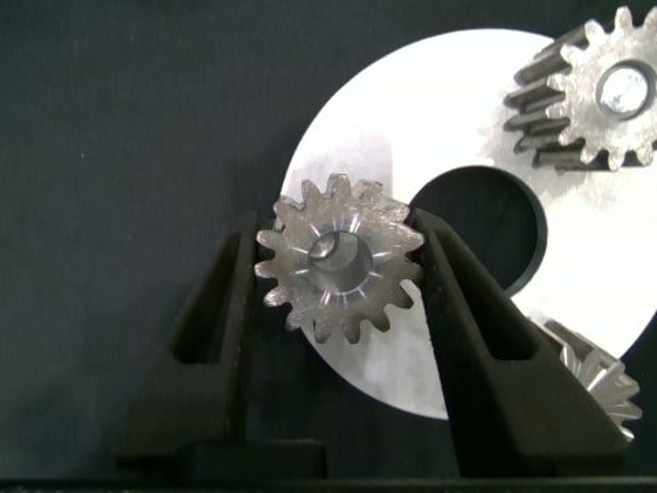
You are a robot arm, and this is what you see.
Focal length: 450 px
Input: Is a smaller gear visible? Yes or no?
Output: Yes.
Input: In this picture, how far from the camera is pixel (423, 460) (millimetres)? Answer in a sentence.
Output: It's about 182 mm away.
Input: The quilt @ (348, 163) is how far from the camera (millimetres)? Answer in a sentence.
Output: This image doesn't seem to have a quilt in it.
